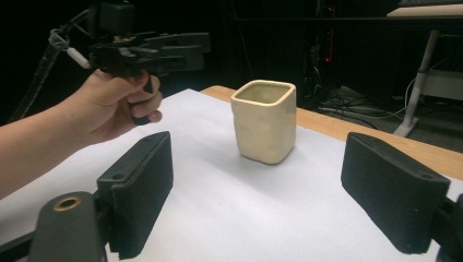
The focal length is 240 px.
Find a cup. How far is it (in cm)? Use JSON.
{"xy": [265, 120], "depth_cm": 32.6}
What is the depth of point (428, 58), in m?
1.263
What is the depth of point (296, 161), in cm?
37.7
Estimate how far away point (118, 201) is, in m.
0.065
